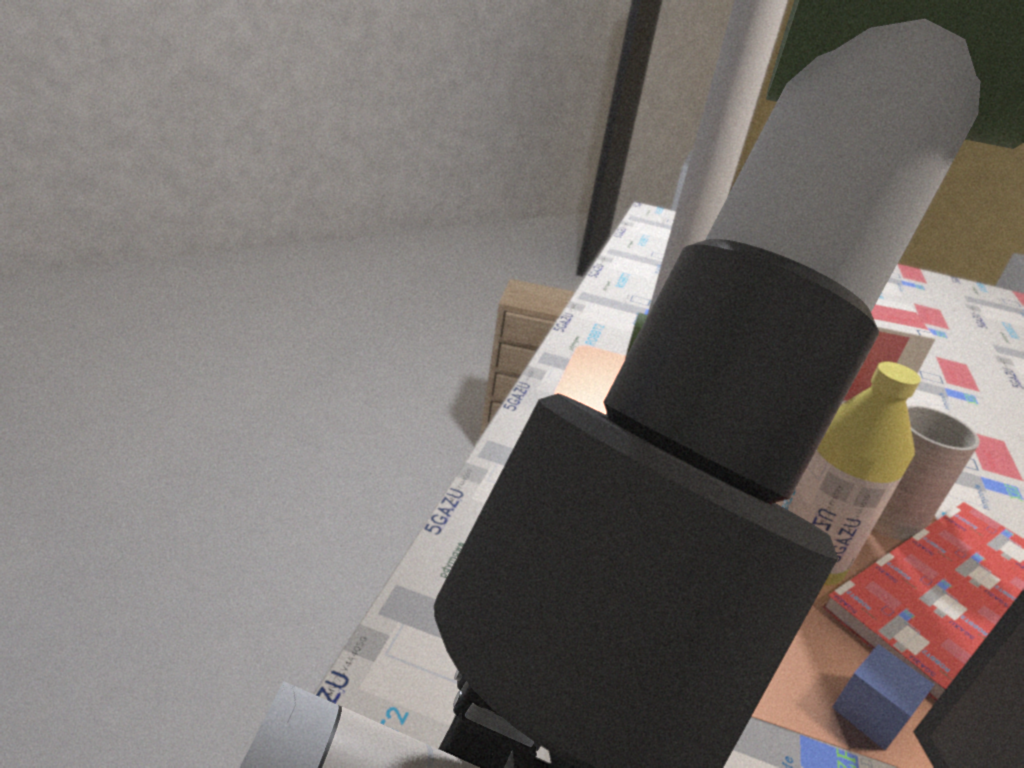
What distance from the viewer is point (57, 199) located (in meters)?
2.500

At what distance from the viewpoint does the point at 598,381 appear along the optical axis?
0.822 m

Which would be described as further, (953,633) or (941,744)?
(953,633)

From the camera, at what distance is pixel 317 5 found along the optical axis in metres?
2.662

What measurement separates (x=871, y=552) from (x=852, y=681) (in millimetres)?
193

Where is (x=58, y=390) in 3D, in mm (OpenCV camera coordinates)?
(-1303, 19, 2016)

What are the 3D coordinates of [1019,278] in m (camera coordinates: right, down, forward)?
(1.317, -0.274, 1.821)

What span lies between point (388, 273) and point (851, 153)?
2.933 meters

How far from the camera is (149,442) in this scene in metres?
1.884

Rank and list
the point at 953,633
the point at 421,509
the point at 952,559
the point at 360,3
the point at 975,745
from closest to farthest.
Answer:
1. the point at 975,745
2. the point at 953,633
3. the point at 952,559
4. the point at 421,509
5. the point at 360,3

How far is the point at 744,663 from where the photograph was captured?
0.133m

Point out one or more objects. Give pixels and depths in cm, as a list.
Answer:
- bottle (858,464): 52.8 cm

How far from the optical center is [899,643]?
531 mm

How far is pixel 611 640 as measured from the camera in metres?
0.129

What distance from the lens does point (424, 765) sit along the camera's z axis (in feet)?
0.542

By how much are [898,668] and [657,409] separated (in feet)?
1.479

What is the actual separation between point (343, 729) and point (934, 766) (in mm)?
352

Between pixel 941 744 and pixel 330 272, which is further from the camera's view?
pixel 330 272
